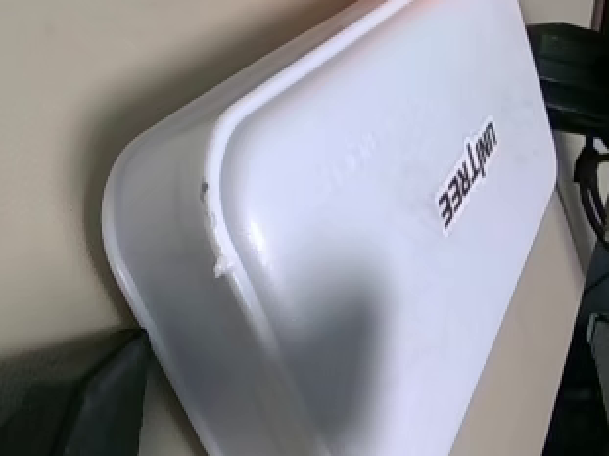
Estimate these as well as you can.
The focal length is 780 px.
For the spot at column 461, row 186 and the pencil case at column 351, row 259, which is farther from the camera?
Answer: The spot at column 461, row 186
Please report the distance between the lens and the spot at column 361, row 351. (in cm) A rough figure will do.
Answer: 14 centimetres
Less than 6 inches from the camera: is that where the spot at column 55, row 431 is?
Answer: Yes
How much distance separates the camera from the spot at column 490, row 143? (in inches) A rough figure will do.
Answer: 9 inches
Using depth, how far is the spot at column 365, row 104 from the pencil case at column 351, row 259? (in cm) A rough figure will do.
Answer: 3 centimetres
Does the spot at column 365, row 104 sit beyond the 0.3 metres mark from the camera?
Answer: No
